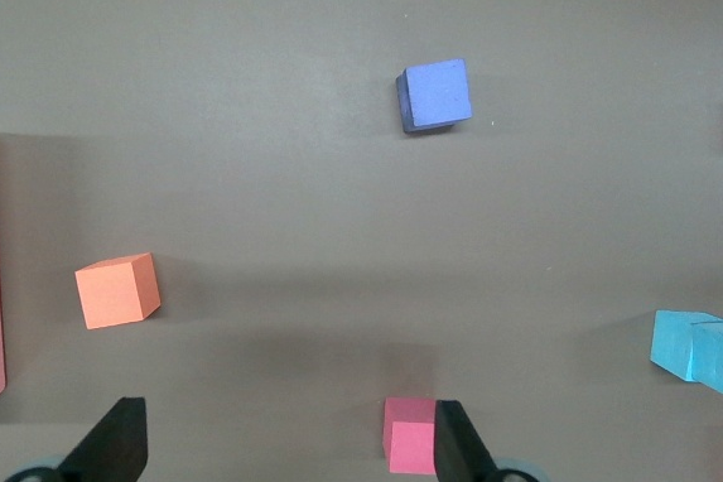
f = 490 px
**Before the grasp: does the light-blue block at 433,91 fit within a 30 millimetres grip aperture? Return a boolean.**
false

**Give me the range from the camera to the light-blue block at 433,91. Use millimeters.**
around 480 millimetres

